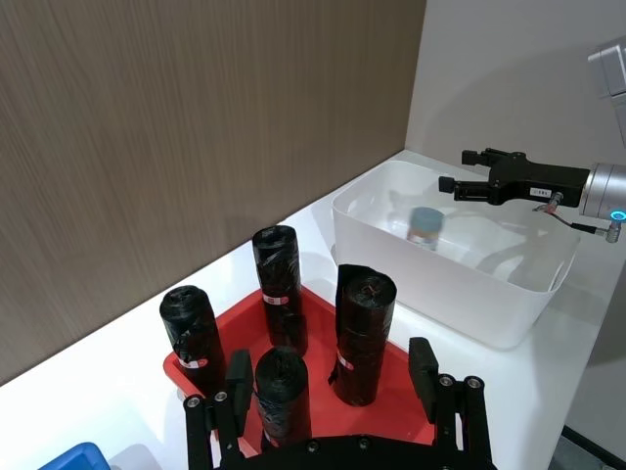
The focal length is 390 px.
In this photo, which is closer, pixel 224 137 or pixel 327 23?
pixel 224 137

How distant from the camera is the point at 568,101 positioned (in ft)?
2.266

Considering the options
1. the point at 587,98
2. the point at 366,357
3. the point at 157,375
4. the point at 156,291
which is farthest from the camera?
the point at 587,98

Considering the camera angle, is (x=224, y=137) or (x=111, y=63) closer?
(x=111, y=63)

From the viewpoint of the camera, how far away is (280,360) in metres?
0.276

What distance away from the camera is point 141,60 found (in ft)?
1.364

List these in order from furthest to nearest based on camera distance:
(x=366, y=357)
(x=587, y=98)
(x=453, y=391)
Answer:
1. (x=587, y=98)
2. (x=366, y=357)
3. (x=453, y=391)

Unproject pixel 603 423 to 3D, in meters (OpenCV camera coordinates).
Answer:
(0.711, 0.477, 0.940)

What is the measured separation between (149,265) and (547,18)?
76.8 cm

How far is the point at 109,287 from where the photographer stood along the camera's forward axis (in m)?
0.499

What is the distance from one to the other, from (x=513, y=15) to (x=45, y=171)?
778 millimetres

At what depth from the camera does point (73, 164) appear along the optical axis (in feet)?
1.337

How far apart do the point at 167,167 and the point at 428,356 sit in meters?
0.425

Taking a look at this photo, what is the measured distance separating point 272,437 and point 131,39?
40.6 cm

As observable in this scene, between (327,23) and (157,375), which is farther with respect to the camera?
(327,23)

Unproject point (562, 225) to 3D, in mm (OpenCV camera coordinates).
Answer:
(342, -5, 526)

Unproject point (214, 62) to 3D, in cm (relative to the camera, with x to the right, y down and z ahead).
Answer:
(-12.6, -21.0, 48.3)

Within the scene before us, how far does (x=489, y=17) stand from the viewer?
2.358ft

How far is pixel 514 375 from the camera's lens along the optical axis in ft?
1.484

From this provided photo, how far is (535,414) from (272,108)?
1.708 feet

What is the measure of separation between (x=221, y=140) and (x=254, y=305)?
0.238 metres

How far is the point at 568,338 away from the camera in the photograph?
1.629 ft

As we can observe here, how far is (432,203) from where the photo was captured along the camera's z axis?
2.105 ft
